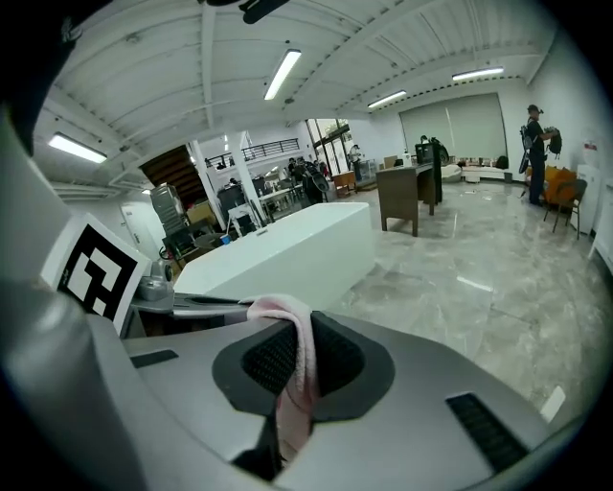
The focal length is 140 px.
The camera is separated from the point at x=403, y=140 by 372 centimetres.
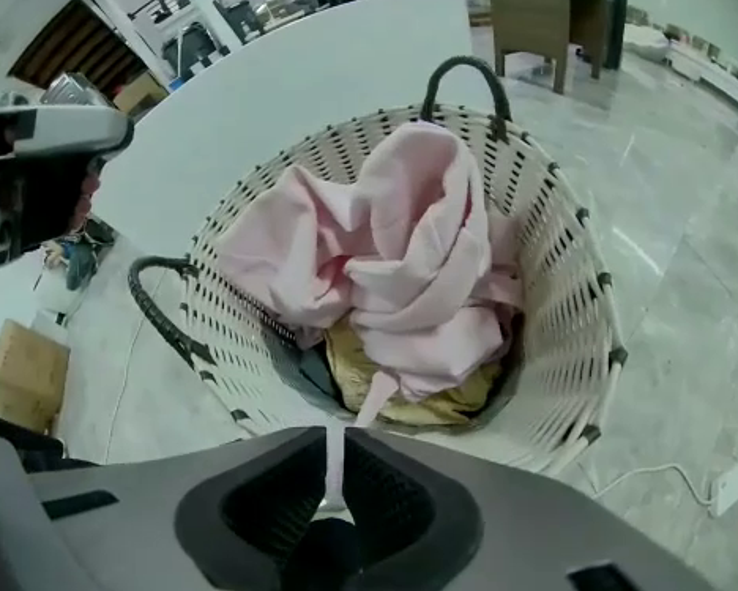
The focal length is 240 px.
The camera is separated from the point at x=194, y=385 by 78 centimetres.
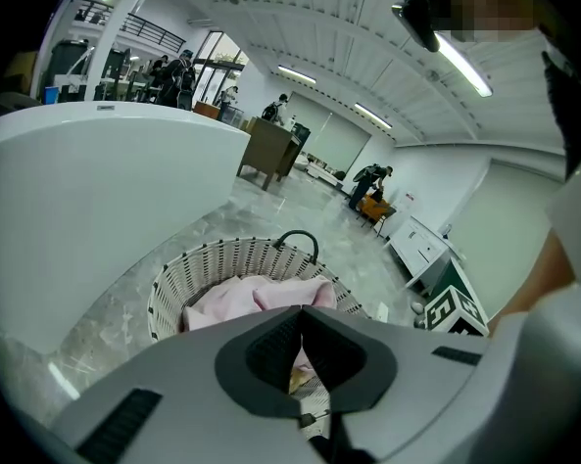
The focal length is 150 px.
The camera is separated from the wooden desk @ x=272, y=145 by 153 centimetres.
